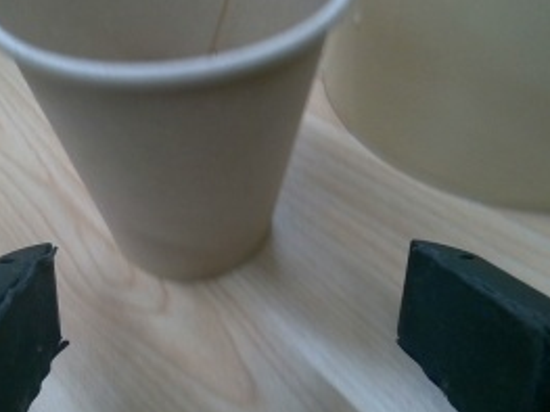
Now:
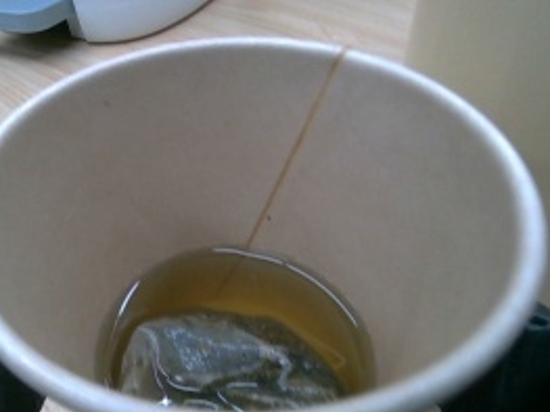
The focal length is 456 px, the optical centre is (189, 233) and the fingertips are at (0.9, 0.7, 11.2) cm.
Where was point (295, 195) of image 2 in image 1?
[235, 26]
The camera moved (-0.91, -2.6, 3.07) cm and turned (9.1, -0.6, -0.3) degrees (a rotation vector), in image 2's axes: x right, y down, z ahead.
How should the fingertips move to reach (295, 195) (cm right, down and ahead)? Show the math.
Same point in image 1: (235, 26)
Lens distortion: small
Corrected for the turn = (235, 26) rotated by (-9.1, 0.6, 0.3) degrees = (238, 108)
Shift in y = 108 - 195 = -87 px
Pixels from centre = 108 - 233 = -125 px
Depth = (focal length * move down - pixels from centre * move ahead) / shift = (456 * (-2.6) - (-125) * 3.07) / (-87) = (-1185.6 - (-383.75)) / (-87) = -801.85 / (-87) = 9.2 cm
Right of the camera = (x - centre x) * depth / focal length = (295 - 189) * 9.2 / 456 = 2.1 cm
Down from the camera = (y - centre y) * depth / focal length = (195 - 233) * 9.2 / 456 = -0.8 cm
From the fingertips = (right, down, depth) - fingertips = (2.1, -0.8, 9.2) - (0.9, 0.7, 11.2) = (1.2, -1.5, -2.0) cm
Between the fingers? no
